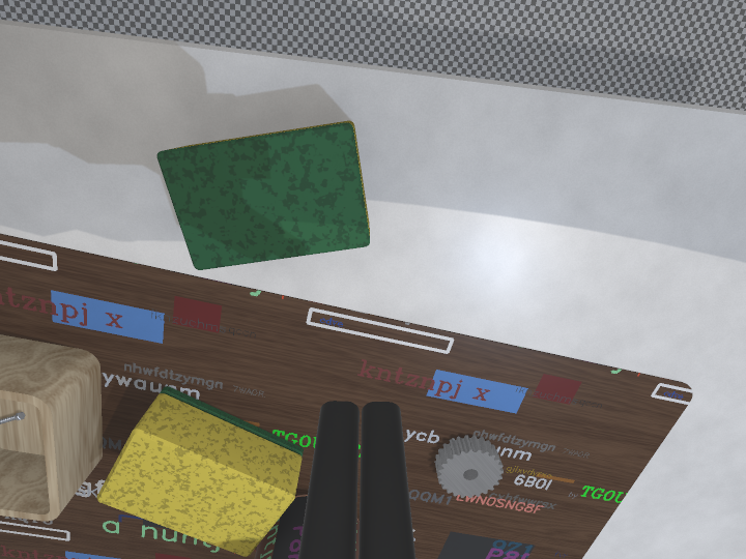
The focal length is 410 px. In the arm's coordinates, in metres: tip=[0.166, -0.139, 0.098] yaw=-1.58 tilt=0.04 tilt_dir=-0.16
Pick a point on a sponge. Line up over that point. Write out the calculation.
Sponge: at (268, 195)
Where the gripper would land: (362, 281)
Gap right in the image ≈ -0.043 m
Gap up in the image ≈ 0.056 m
Image right, in the arm's axes = (cos(yaw), sin(yaw)) = (cos(-1.58), sin(-1.58)) = (-0.009, -1.000)
Image up, in the arm's axes = (-sin(yaw), cos(yaw)) = (1.000, -0.009)
Move = gap right × image right + gap up × image up = -0.043 × (-0.009, -1.000) + 0.056 × (1.000, -0.009) = (0.056, 0.042) m
New position = tip + move = (0.166, -0.139) + (0.056, 0.042) = (0.222, -0.097) m
Length of the move = √(0.056² + 0.042²) = 0.070 m
Already lined up (within 0.02 m)? 0.070 ≥ 0.02, so no
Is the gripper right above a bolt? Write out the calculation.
Bolt: at (13, 417)
Where the gripper would land: (362, 281)
Gap right in the image ≈ -0.221 m
Gap up in the image ≈ -0.097 m
Image right, in the arm's axes = (cos(yaw), sin(yaw)) = (cos(-1.58), sin(-1.58)) = (-0.009, -1.000)
Image up, in the arm's axes = (-sin(yaw), cos(yaw)) = (1.000, -0.009)
Move = gap right × image right + gap up × image up = -0.221 × (-0.009, -1.000) + (-0.097) × (1.000, -0.009) = (-0.095, 0.222) m
New position = tip + move = (0.166, -0.139) + (-0.095, 0.222) = (0.071, 0.083) m
Length of the move = √((-0.095)² + 0.222²) = 0.241 m
Lined up (within 0.02 m)? 0.241 ≥ 0.02, so no
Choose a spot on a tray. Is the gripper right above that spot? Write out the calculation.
Tray: at (64, 424)
Where the gripper would land: (362, 281)
Gap right in the image ≈ -0.165 m
Gap up in the image ≈ -0.077 m
Image right, in the arm's axes = (cos(yaw), sin(yaw)) = (cos(-1.58), sin(-1.58)) = (-0.009, -1.000)
Image up, in the arm's axes = (-sin(yaw), cos(yaw)) = (1.000, -0.009)
Move = gap right × image right + gap up × image up = -0.165 × (-0.009, -1.000) + (-0.077) × (1.000, -0.009) = (-0.076, 0.166) m
New position = tip + move = (0.166, -0.139) + (-0.076, 0.166) = (0.090, 0.027) m
Length of the move = √((-0.076)² + 0.166²) = 0.183 m
Lined up (within 0.02 m)? 0.183 ≥ 0.02, so no
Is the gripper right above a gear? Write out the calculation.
Gear: at (468, 466)
Where the gripper would land: (362, 281)
Gap right in the image ≈ 0.075 m
Gap up in the image ≈ -0.128 m
Image right, in the arm's axes = (cos(yaw), sin(yaw)) = (cos(-1.58), sin(-1.58)) = (-0.009, -1.000)
Image up, in the arm's axes = (-sin(yaw), cos(yaw)) = (1.000, -0.009)
Move = gap right × image right + gap up × image up = 0.075 × (-0.009, -1.000) + (-0.128) × (1.000, -0.009) = (-0.129, -0.074) m
New position = tip + move = (0.166, -0.139) + (-0.129, -0.074) = (0.037, -0.213) m
Length of the move = √((-0.129)² + (-0.074)²) = 0.149 m
Lined up (within 0.02 m)? 0.149 ≥ 0.02, so no
